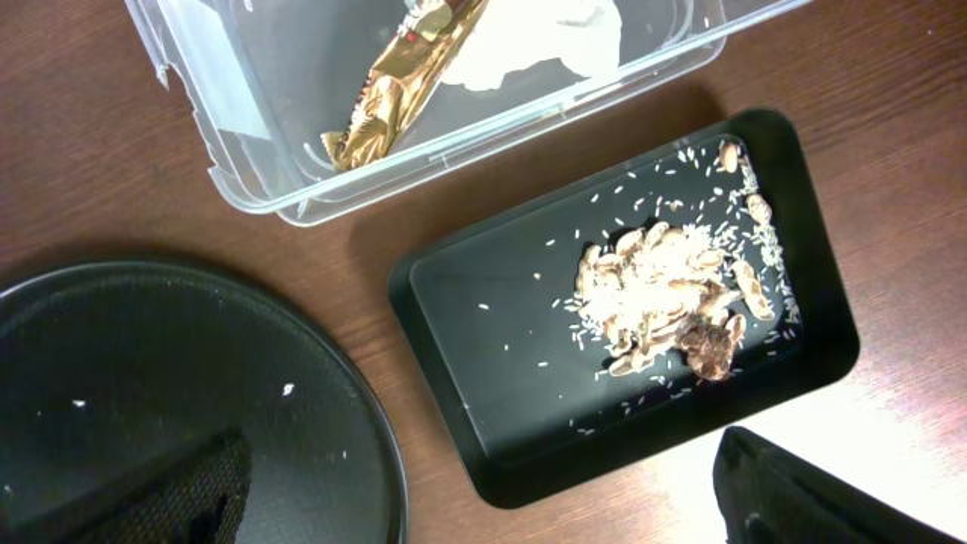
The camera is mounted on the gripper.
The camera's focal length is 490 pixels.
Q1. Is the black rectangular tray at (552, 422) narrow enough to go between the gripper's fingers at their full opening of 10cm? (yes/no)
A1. no

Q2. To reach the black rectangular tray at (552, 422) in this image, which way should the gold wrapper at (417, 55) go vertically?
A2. down

